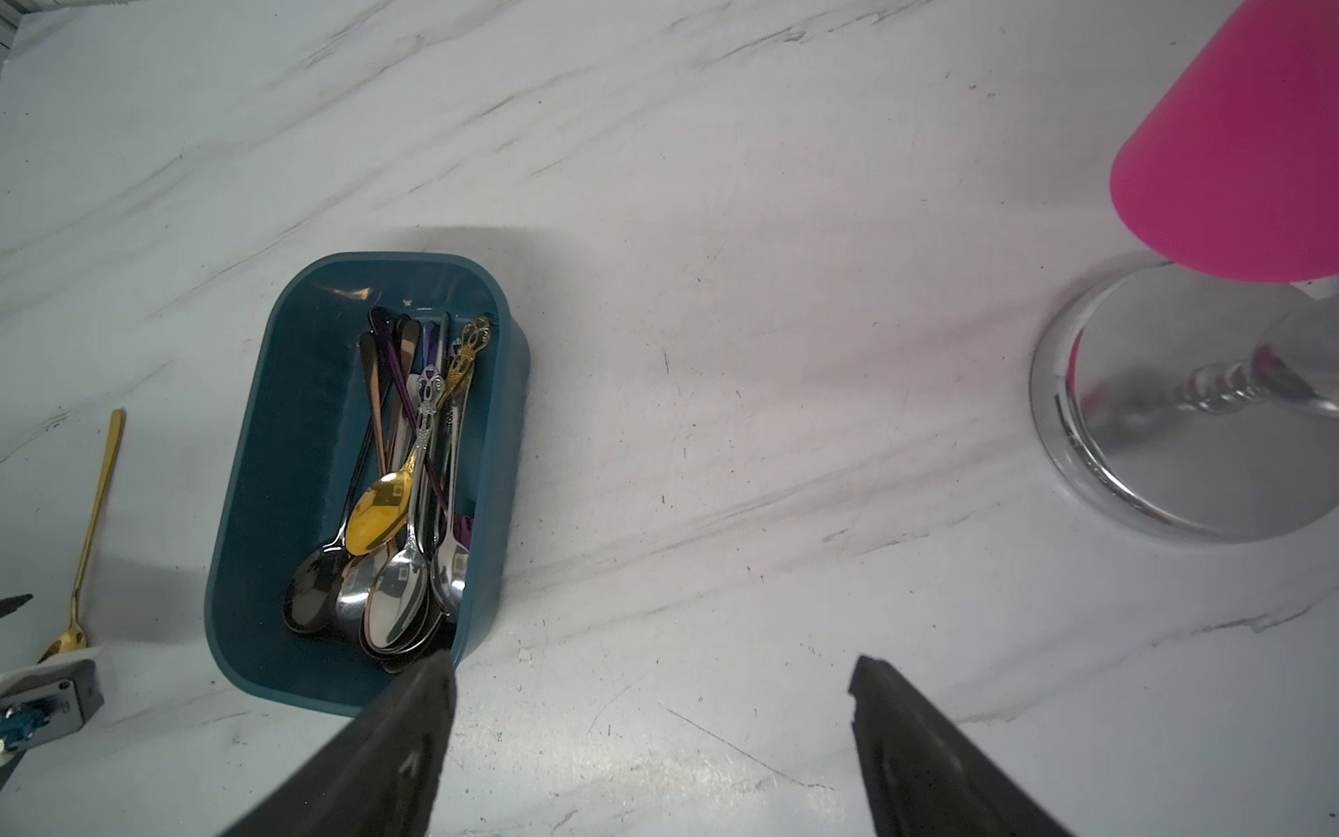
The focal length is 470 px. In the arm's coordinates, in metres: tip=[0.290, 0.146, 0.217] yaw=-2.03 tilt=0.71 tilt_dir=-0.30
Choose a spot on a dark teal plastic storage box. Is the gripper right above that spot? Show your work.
Dark teal plastic storage box: pixel (304, 420)
Where the gripper would land: (697, 587)
Offset right in the picture ≈ -0.264 m
Offset up in the picture ≈ 0.099 m
Picture right, in the arm's axes = (cos(yaw), sin(yaw)) = (cos(-2.03), sin(-2.03)) = (-0.443, -0.896)
Picture up, in the arm's axes = (-sin(yaw), cos(yaw)) = (0.896, -0.443)
Move = offset right * picture right + offset up * picture up = -0.264 * (-0.443, -0.896) + 0.099 * (0.896, -0.443) = (0.206, 0.193) m
New position = tip + move = (0.290, 0.146) + (0.206, 0.193) = (0.496, 0.339) m
Distance to move = sqrt(0.206^2 + 0.193^2) = 0.282 m
Lined up (within 0.02 m)? 0.282 >= 0.02, so no
